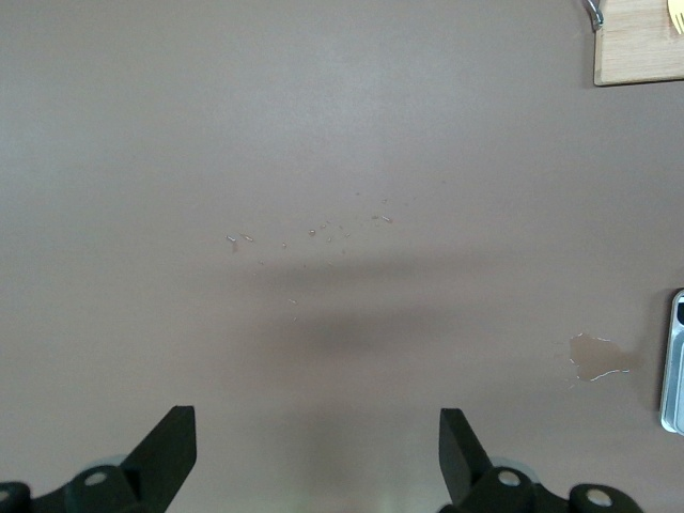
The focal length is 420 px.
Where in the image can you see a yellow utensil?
(677, 11)

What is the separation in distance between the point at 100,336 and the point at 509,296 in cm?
56.4

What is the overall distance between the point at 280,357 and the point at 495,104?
428 mm

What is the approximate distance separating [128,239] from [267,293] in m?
0.198

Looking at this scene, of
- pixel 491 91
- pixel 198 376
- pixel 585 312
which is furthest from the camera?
pixel 198 376

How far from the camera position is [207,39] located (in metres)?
0.492

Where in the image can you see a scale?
[673, 363]

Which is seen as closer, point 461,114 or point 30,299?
point 461,114

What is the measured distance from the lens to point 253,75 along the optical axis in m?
0.499

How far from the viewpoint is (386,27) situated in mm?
482

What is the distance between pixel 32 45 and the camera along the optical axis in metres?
0.502

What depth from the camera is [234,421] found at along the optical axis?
1.966 ft

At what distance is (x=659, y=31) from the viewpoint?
0.466 meters

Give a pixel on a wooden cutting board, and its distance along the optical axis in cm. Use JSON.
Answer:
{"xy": [639, 45], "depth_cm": 47.0}

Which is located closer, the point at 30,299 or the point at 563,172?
the point at 563,172

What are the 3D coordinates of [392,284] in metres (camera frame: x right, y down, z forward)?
(0.062, 0.031, 0.547)

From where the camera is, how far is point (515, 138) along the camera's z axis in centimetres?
50.2

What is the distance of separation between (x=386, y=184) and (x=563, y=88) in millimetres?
237

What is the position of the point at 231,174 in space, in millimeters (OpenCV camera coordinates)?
(-145, -110, 525)

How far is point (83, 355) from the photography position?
58.7 centimetres
